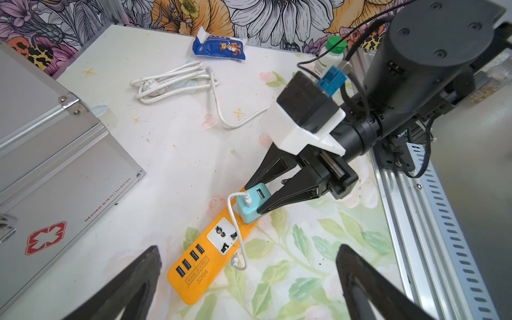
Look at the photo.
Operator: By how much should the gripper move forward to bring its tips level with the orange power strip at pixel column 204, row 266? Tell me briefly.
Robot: 82 millimeters more.
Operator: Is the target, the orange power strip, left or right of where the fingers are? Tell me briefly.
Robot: Left, judging by the image.
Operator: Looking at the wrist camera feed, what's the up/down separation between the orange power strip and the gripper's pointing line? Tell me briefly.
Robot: Roughly 135 millimeters down.
